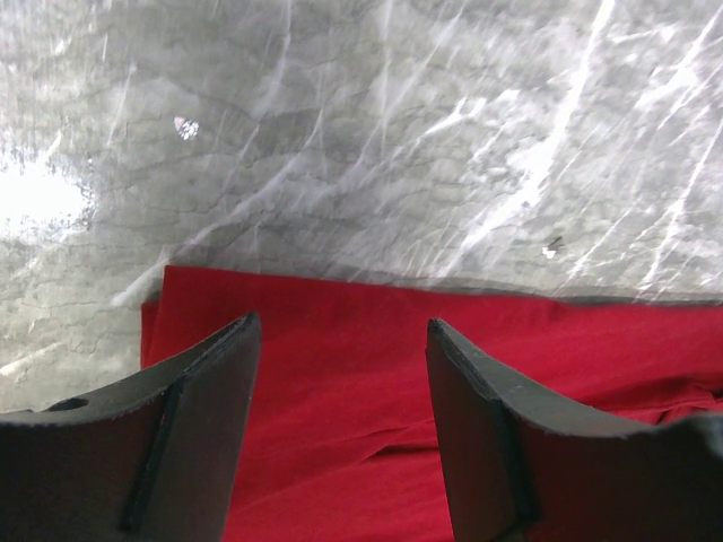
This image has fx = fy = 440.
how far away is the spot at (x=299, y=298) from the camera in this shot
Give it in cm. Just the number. 17.6
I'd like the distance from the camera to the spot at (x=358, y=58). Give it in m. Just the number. 0.143
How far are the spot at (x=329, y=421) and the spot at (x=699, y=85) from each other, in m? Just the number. 0.237
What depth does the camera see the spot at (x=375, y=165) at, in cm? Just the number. 16.4
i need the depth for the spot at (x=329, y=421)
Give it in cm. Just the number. 21.0
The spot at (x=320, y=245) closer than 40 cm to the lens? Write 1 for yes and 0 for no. 1
